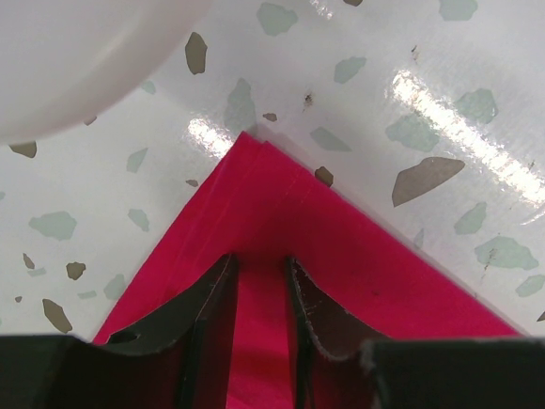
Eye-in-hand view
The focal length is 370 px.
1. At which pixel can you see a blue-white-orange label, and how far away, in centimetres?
No blue-white-orange label in this image
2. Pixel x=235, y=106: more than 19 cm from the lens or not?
No
